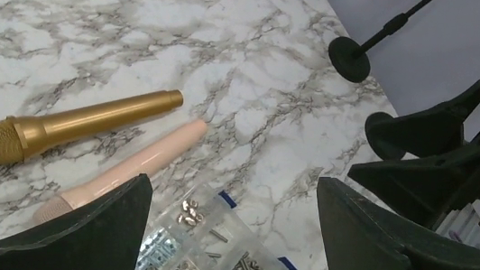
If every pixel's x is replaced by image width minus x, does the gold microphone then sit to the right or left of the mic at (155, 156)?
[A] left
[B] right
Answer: B
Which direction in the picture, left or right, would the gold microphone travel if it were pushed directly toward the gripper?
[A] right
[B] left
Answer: A
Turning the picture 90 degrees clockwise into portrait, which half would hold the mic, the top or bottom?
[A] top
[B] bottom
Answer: A
